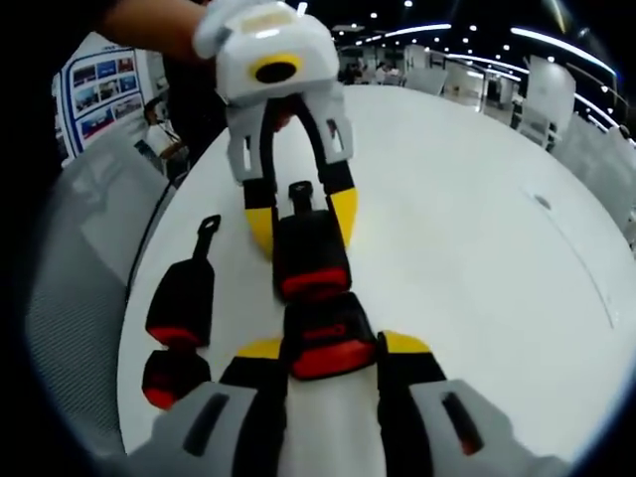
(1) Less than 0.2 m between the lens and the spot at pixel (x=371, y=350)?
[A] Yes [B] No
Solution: A
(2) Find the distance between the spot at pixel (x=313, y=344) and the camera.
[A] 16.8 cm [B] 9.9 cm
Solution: B
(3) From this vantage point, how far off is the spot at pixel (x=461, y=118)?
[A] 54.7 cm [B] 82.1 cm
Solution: A
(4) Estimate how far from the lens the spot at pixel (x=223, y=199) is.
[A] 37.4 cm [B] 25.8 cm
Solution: B
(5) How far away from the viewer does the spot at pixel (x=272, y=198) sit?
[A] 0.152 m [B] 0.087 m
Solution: A
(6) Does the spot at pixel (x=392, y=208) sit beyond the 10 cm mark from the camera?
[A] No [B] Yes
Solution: B
